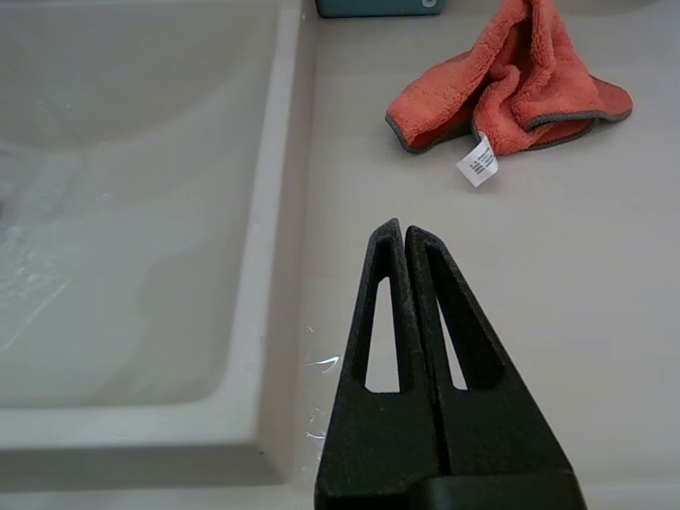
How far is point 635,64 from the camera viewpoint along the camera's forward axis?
0.347 m

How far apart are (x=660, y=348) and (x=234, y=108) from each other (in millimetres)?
317

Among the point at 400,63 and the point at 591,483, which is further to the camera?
the point at 400,63

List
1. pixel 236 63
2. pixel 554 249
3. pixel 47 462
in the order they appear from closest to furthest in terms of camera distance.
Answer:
pixel 47 462 → pixel 554 249 → pixel 236 63

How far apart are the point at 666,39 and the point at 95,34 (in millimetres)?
431

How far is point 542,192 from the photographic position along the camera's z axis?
29.5cm

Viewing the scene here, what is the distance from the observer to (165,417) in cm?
19.1

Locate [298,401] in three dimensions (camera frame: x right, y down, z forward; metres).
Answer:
(-0.020, 0.072, 0.241)

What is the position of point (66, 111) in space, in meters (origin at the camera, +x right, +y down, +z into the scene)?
(-0.222, -0.117, 0.412)

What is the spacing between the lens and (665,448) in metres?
0.207

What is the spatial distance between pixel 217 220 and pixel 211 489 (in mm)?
177

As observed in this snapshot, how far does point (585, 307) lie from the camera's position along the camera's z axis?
250 mm

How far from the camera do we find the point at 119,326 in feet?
1.072

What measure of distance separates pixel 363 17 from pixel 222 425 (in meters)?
0.347

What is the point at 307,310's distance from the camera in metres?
0.267

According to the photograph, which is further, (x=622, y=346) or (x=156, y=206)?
(x=156, y=206)

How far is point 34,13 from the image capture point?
367 mm
